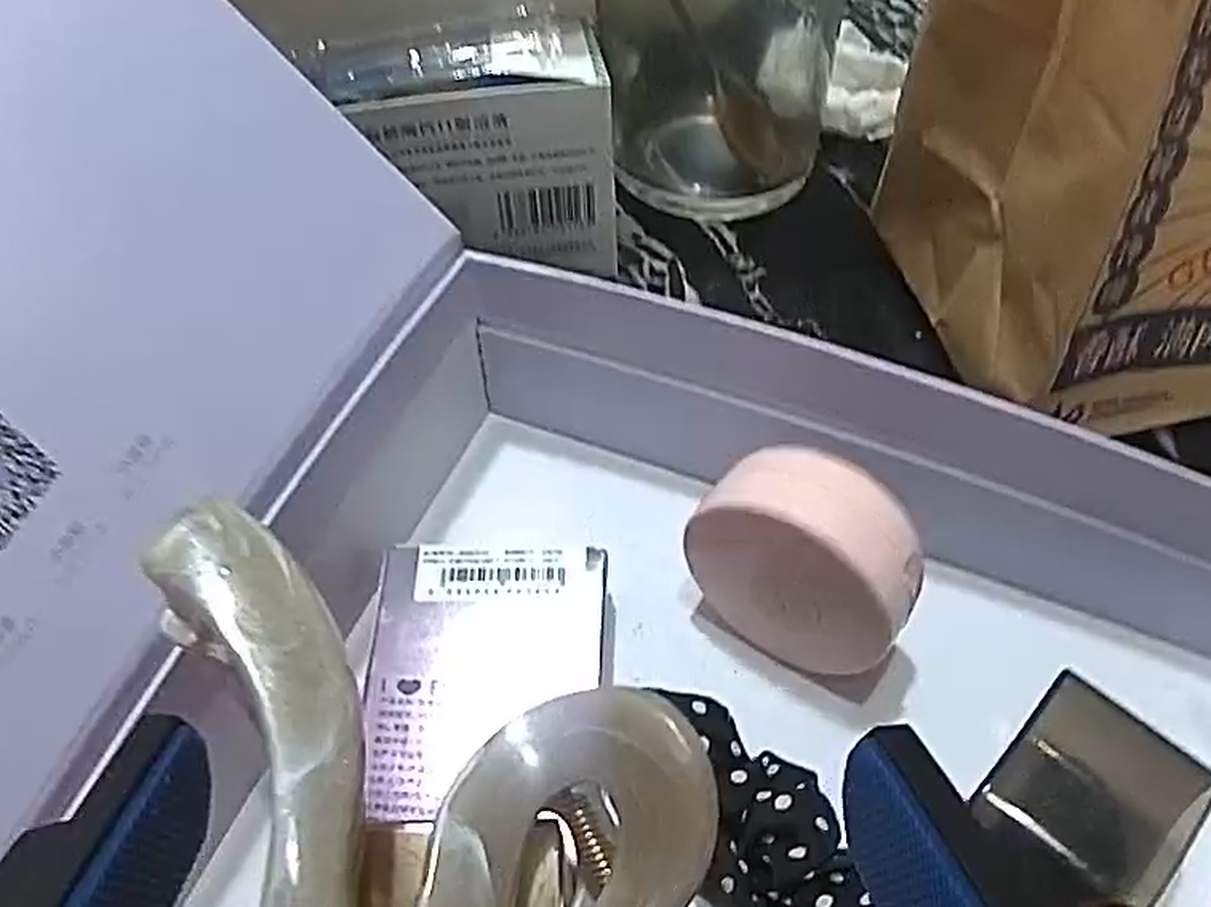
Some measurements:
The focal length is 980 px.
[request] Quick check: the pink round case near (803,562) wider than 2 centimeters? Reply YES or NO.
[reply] YES
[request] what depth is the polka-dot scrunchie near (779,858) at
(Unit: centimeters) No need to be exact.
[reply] Somewhere near 17 centimeters.
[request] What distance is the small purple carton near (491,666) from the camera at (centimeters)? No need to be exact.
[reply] It's roughly 20 centimeters from the lens.
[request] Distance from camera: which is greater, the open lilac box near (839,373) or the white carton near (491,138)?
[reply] The white carton lies farther out.
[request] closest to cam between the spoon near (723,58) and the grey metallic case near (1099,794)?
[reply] The grey metallic case, it seems.
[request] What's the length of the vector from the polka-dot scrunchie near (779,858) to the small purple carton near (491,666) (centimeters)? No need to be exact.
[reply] About 7 centimeters apart.
